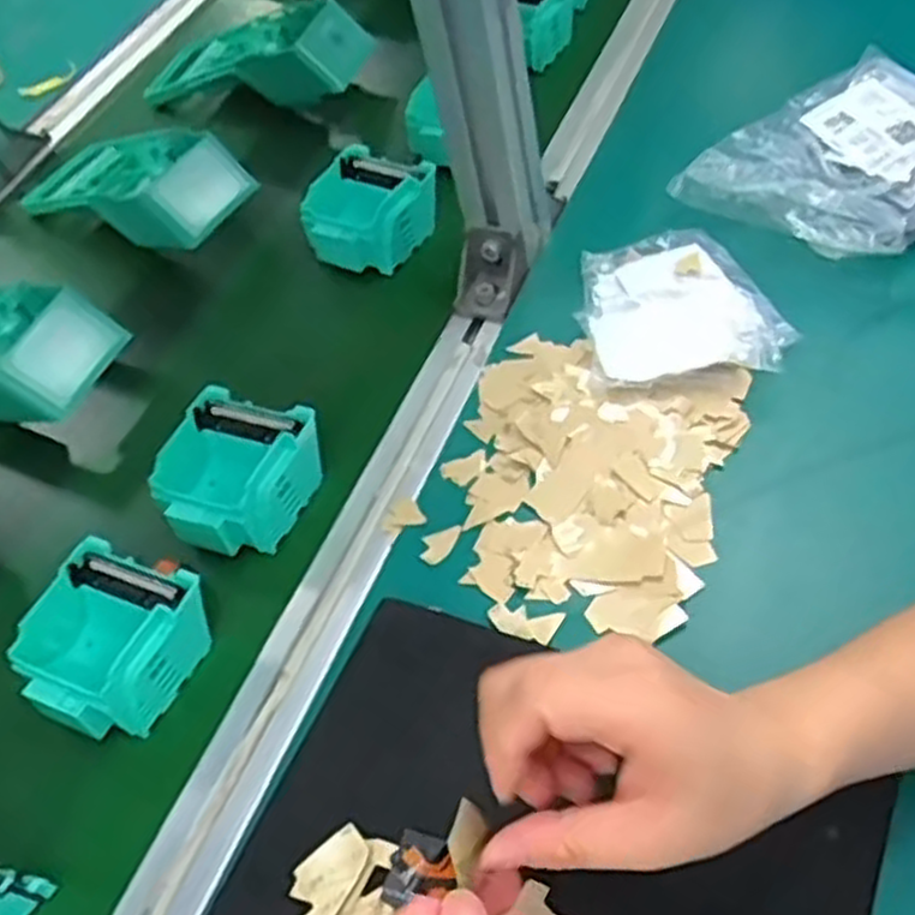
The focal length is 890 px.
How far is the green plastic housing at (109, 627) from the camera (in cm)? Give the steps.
Edge pixels: (179, 567), (66, 727)
Actual size ≈ 9.8 cm
Apparent size = √((179 - 66)² + (727 - 567)²) = 196 px
Distance = focal length · actual size / apparent size = 890 · 9.8 / 196 = 44.5 cm
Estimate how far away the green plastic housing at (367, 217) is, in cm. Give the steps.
Edge pixels: (299, 210), (436, 210)
Actual size ≈ 9.3 cm
Apparent size = 436 - 299 = 137 px
Distance = focal length · actual size / apparent size = 890 · 9.3 / 137 = 60.4 cm
